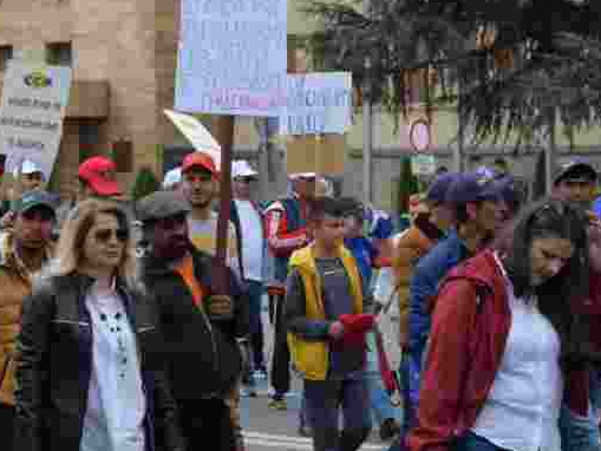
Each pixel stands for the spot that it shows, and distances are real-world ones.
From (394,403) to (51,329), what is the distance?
32.4 ft

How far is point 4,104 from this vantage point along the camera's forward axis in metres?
20.9

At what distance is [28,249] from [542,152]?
3022 cm

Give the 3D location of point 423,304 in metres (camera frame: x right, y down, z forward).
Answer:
(0.52, 0.33, 10.00)

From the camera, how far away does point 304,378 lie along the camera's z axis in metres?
12.2

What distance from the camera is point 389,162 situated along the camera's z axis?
52285 mm

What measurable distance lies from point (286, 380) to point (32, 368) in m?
8.97

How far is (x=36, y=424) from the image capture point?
25.5 ft

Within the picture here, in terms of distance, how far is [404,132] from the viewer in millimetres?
51064

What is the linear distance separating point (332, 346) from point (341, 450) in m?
0.56

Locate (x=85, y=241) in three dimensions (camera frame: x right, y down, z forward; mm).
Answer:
(-729, 54, 7972)

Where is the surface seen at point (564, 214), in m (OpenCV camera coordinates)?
(0.81, -0.03, 7.22)

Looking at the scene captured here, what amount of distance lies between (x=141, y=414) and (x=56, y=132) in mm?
13418

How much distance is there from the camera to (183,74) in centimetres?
1310

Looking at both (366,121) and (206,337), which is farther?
(366,121)

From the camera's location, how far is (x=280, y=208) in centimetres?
1989

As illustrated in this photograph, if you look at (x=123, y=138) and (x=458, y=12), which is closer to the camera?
(x=458, y=12)

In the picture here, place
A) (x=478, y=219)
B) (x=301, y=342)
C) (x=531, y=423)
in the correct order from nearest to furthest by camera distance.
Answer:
(x=531, y=423), (x=478, y=219), (x=301, y=342)

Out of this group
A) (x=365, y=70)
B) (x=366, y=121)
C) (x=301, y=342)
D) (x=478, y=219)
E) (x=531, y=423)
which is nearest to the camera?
(x=531, y=423)

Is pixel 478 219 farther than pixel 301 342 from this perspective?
No

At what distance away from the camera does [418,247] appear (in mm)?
13162

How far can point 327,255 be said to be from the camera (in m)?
12.3

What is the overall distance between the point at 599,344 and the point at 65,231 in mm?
1865
